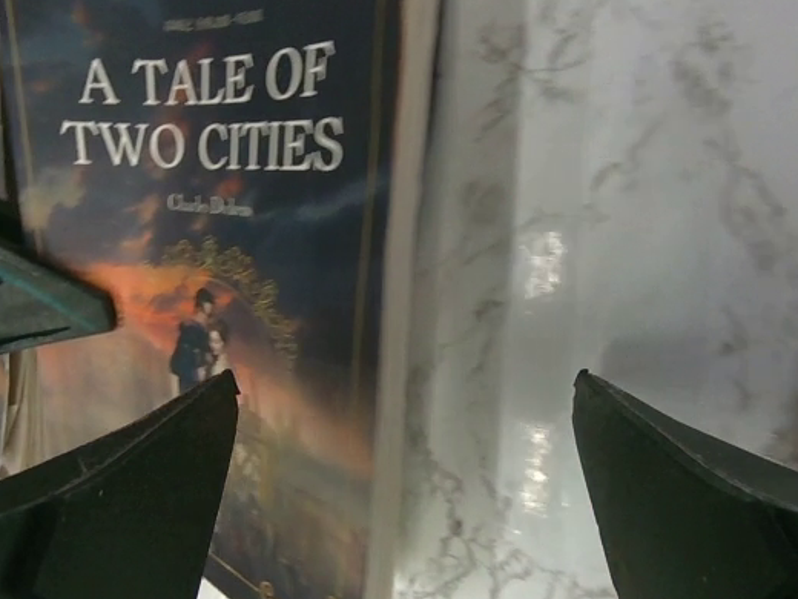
Q: Switching this landscape shot to portrait by rotating it 90 degrees to the right, is the dark book at [218, 97] below or above the bare marble at [665, 209]?
A: above
Q: If this picture were rotated 90 degrees counterclockwise, which of the dark book at [218, 97] or the bare marble at [665, 209] would be further left?
A: the dark book
Q: If the image were mistakenly rotated 180 degrees, which side of centre would the dark book at [218, 97] land on, left or right?
A: right
